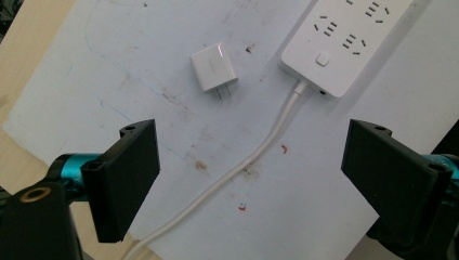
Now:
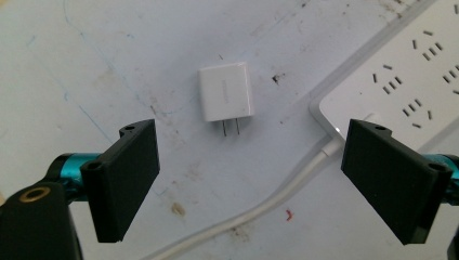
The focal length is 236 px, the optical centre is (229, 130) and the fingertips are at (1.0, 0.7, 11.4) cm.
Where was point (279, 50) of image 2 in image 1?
[246, 28]
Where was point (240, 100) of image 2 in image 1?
[224, 69]
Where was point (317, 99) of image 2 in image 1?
[280, 55]
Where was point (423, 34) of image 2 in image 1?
out of view
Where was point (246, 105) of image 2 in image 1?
[229, 72]
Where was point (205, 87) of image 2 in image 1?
[197, 68]
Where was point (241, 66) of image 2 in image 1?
[219, 45]
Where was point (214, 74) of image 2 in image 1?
[202, 56]
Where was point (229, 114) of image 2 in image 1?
[218, 82]
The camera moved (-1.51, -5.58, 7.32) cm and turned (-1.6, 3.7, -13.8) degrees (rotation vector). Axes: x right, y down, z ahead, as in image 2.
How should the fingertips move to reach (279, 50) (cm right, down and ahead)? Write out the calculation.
In image 1: (246, 28)
Lens distortion: small
Corrected for the turn = (246, 28) rotated by (1.6, -3.7, 13.8) degrees = (256, 26)
Parallax in y = 26 - 50 = -24 px
Pixels from centre = 26 - 130 = -104 px
Depth = (focal length · move down - pixels from centre · move ahead) / parallax = (236 · (-5.58) - (-104) · 7.32) / (-24) = (-1316.88 - (-761.28)) / (-24) = -555.6 / (-24) = 23.2 cm
Right of the camera = (x - centre x) · depth / focal length = (279 - 229) · 23.2 / 236 = 4.9 cm
Down from the camera = (y - centre y) · depth / focal length = (50 - 130) · 23.2 / 236 = -7.9 cm
Offset = (right, down, depth) - fingertips = (4.9, -7.9, 23.2) - (1.0, 0.7, 11.4) = (3.9, -8.6, 11.8) cm
Would closing now pinch that exact spot? no
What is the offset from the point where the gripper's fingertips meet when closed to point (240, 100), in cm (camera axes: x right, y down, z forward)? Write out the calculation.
In image 1: (224, 69)
Lens distortion: small
Corrected for the turn = (224, 69) rotated by (1.6, -3.7, 13.8) degrees = (224, 61)
Parallax in y = 61 - 100 = -39 px
Pixels from centre = 61 - 130 = -69 px
Depth = (focal length · move down - pixels from centre · move ahead) / parallax = (236 · (-5.58) - (-69) · 7.32) / (-39) = (-1316.88 - (-505.08)) / (-39) = -811.8 / (-39) = 20.8 cm
Right of the camera = (x - centre x) · depth / focal length = (240 - 229) · 20.8 / 236 = 1.0 cm
Down from the camera = (y - centre y) · depth / focal length = (100 - 130) · 20.8 / 236 = -2.6 cm
Offset = (right, down, depth) - fingertips = (1.0, -2.6, 20.8) - (1.0, 0.7, 11.4) = (0.0, -3.3, 9.4) cm
Would closing now pinch that exact spot? no
